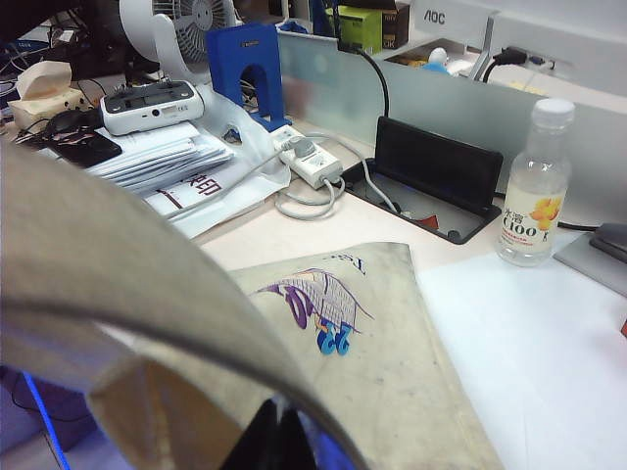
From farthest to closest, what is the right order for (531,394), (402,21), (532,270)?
(402,21) → (532,270) → (531,394)

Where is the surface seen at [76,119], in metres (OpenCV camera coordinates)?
(-0.467, -0.219, 0.863)

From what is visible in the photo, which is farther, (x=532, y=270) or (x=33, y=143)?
(x=33, y=143)

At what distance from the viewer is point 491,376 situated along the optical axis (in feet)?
1.47

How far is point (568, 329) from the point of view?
48.9 cm

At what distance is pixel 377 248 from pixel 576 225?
280mm

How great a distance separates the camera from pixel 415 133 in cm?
72.0

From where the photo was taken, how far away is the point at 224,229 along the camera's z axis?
0.68 metres

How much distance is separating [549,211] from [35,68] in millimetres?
1068

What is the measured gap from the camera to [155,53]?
3.192ft

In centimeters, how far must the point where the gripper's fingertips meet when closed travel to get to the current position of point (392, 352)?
37.1

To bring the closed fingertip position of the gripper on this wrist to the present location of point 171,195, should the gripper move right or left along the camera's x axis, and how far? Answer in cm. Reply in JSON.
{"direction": "left", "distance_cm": 22.8}

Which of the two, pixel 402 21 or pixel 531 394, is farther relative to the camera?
pixel 402 21

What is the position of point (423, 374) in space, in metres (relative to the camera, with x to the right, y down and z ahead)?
(0.100, 0.135, 0.427)

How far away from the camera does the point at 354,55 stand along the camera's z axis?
2.635 feet

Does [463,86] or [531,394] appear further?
[463,86]

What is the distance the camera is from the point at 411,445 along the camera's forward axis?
1.214ft

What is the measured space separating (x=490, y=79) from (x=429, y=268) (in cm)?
36.3

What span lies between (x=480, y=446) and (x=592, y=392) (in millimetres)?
138

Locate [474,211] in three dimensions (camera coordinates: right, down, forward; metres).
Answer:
(0.237, -0.035, 0.680)

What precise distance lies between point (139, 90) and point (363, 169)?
17.64 inches

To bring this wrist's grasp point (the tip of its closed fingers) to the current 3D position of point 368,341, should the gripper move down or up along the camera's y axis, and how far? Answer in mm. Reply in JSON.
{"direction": "down", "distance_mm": 74}

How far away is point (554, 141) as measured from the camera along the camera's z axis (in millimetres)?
489

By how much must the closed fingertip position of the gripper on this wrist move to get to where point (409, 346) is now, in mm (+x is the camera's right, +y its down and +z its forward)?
(102, 79, 365)

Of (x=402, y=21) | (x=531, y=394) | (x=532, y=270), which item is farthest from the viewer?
(x=402, y=21)

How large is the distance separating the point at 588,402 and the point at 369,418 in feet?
0.69

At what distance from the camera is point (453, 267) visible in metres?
0.58
